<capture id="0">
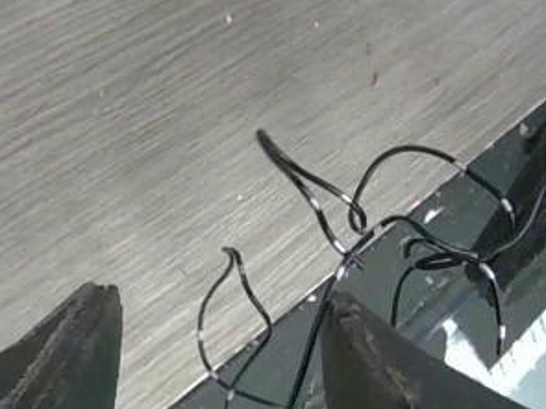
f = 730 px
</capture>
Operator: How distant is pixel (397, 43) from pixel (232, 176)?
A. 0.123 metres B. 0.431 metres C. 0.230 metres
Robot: A. 0.123 metres
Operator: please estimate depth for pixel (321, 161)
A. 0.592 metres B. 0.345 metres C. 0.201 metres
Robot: B. 0.345 metres
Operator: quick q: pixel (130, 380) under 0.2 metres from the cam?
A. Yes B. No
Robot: B. No
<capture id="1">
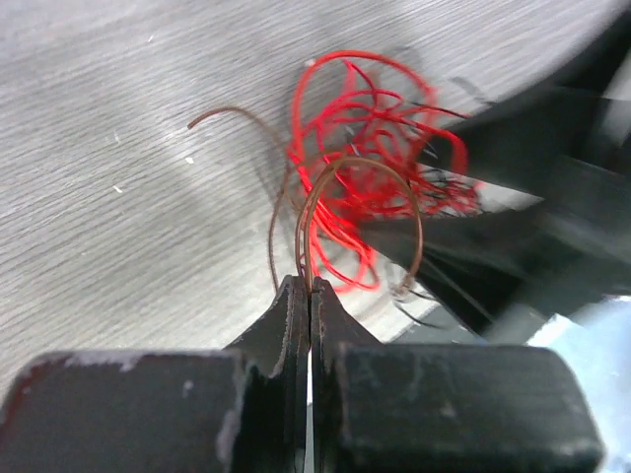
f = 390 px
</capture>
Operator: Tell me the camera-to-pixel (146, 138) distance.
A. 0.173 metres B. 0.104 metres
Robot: A. 0.173 metres
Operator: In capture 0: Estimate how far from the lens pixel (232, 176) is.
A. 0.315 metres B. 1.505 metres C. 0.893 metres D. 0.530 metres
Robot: A. 0.315 metres
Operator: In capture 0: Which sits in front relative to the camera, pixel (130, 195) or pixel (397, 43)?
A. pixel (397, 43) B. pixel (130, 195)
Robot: B. pixel (130, 195)
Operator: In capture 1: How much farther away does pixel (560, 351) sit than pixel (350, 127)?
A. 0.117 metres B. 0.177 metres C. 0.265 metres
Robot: B. 0.177 metres
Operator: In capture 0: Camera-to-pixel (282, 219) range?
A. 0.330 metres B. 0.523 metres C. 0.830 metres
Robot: A. 0.330 metres
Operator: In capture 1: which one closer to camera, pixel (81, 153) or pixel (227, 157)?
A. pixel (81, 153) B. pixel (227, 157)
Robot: A. pixel (81, 153)
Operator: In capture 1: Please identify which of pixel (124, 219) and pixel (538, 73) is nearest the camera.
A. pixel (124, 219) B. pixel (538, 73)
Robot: A. pixel (124, 219)
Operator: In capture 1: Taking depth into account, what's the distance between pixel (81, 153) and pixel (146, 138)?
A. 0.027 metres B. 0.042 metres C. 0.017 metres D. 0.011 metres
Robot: A. 0.027 metres
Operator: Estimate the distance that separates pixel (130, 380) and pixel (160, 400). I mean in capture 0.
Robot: 0.016 metres
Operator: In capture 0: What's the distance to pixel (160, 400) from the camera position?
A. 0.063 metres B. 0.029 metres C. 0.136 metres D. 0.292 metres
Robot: D. 0.292 metres
